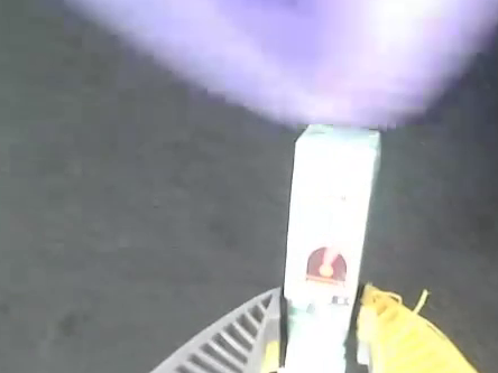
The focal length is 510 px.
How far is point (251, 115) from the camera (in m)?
0.208
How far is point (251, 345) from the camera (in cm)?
10.9
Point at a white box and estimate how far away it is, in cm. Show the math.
Pixel: (337, 159)
Opposite edges: (287, 249), (361, 260)
Size in pixels = √((361 - 287)² + (260 - 249)²) = 75 px
True size ≈ 1.8 cm
Depth = focal length × true size / size in pixels = 510 × 1.8 / 75 = 12.2 cm
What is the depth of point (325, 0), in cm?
19.0
